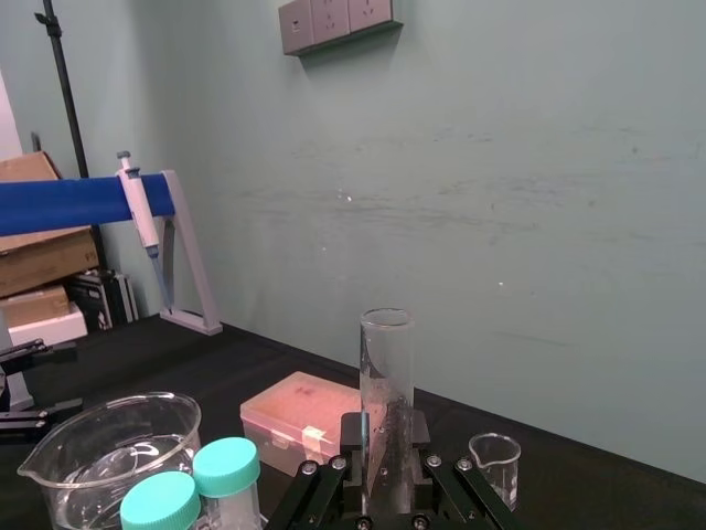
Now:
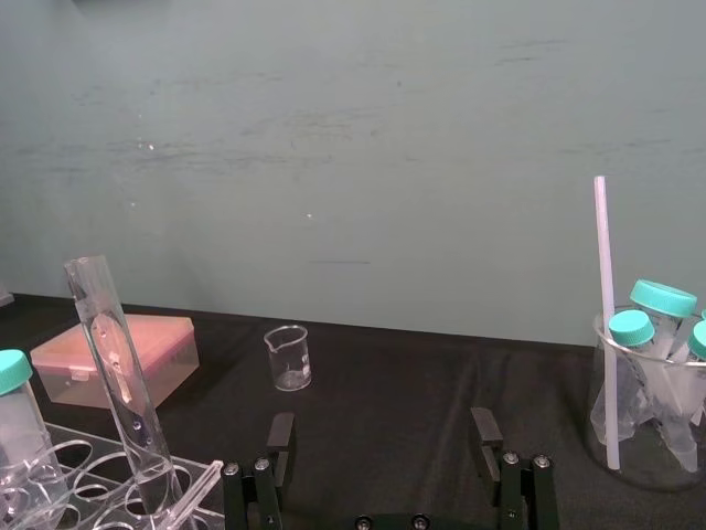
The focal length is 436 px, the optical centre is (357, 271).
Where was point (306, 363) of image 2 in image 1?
[514, 486]
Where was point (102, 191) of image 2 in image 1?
[299, 234]
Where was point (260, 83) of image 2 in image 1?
[467, 144]
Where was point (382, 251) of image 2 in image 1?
[584, 335]
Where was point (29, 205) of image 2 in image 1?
[239, 239]
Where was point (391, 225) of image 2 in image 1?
[600, 308]
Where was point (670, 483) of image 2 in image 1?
out of view
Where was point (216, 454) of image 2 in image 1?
out of view
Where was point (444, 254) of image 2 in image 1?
[669, 352]
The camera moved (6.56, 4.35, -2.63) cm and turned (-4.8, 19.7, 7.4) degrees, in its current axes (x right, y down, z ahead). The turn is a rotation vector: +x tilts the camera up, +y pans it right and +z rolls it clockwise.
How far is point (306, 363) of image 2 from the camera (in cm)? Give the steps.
Same point in image 1: (514, 486)
Lens distortion: small
With the camera's turn undone = (514, 486) rotated by (4.8, -19.7, -7.4) degrees = (377, 419)
Shift in x = 377 - 306 = 71 px
Pixels from centre = 377 - 357 = 20 px
Depth = (focal length · move right - pixels from centre · move ahead) / shift = (436 · 6.56 - 20 · (-2.63)) / 71 = (2860.16 - (-52.6)) / 71 = 2912.76 / 71 = 41.0 cm
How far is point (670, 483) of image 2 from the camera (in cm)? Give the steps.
Same point in image 1: out of view, so can't triangulate
Depth ≈ 27.3 cm
